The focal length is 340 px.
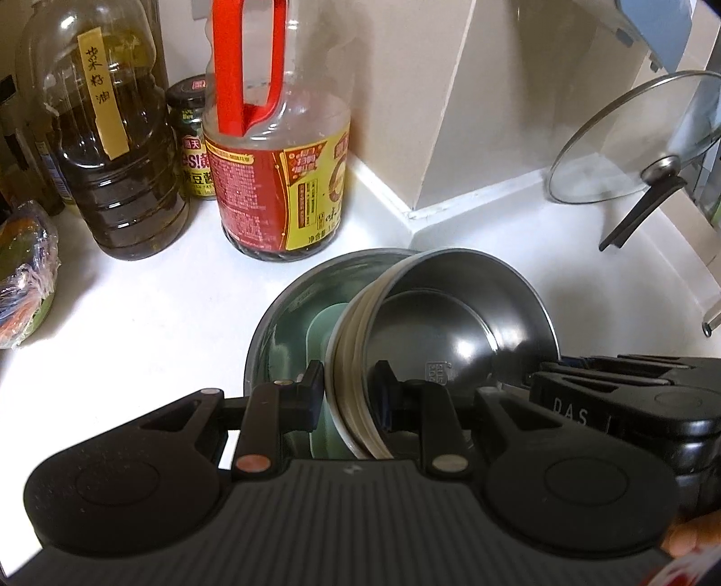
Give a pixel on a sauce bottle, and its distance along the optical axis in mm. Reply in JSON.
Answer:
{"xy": [280, 171], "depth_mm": 210}

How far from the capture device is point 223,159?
8.11 inches

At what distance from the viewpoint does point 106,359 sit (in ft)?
0.731

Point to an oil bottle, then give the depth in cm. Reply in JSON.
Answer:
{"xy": [108, 149], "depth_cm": 18.9}

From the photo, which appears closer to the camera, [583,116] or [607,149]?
[583,116]

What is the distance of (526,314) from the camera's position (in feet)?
0.561

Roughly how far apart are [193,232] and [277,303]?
0.146 metres

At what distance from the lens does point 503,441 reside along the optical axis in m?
0.065

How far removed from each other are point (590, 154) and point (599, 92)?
15.1 cm

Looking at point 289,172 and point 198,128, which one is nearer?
point 289,172

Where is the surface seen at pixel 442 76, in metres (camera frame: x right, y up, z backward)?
(0.057, 0.133, -0.178)

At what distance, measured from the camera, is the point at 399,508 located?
4.8cm

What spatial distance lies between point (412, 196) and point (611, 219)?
1.381ft

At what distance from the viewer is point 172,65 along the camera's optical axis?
0.250m

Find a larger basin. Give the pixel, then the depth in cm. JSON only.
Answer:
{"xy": [289, 316], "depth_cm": 23.4}

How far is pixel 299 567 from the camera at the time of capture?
35mm

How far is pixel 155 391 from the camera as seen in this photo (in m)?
0.217

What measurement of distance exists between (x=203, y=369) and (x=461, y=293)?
0.192m

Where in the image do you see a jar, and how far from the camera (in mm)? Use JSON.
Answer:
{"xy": [192, 140], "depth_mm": 268}

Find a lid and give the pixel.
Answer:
[631,135]

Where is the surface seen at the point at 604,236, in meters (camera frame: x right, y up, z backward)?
(0.380, 0.074, -0.398)
